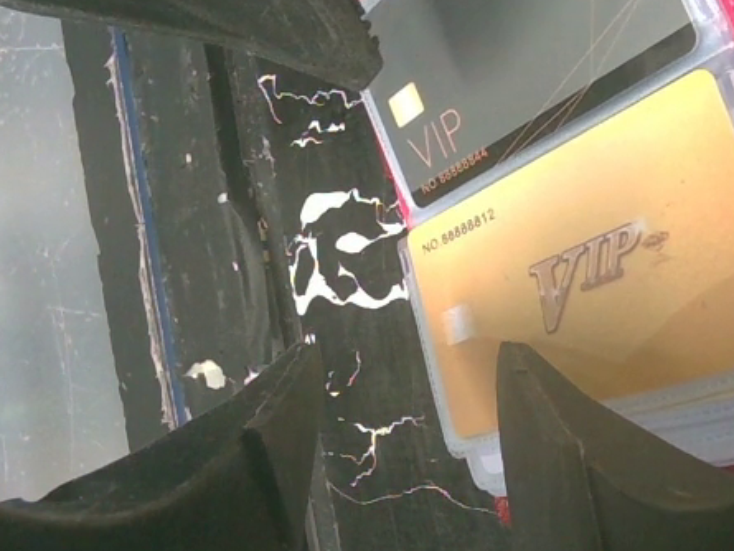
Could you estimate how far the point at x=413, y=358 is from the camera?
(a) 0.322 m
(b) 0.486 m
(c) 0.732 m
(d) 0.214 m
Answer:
d
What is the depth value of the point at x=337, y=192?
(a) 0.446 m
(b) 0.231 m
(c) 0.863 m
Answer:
b
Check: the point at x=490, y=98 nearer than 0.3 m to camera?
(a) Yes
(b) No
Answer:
a
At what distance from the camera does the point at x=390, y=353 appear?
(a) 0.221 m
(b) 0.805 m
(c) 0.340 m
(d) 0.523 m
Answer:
a
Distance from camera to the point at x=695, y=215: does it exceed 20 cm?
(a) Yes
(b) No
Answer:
b
